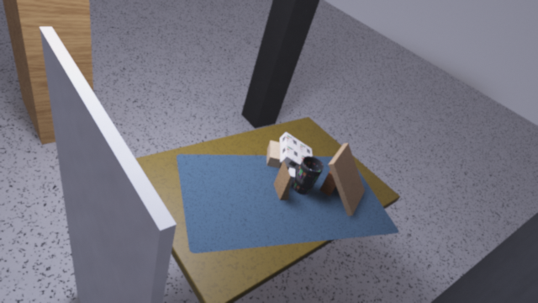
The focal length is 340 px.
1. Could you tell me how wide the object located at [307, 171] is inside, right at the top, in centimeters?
6.4
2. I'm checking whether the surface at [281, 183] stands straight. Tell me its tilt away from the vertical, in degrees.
0
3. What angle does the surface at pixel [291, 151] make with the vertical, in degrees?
70
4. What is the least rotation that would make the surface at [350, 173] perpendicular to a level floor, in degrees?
44
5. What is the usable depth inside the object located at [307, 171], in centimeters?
10.4
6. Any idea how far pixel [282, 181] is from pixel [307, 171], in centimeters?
8.2
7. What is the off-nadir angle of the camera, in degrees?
53
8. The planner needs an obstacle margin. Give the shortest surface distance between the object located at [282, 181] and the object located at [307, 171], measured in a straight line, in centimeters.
3.4
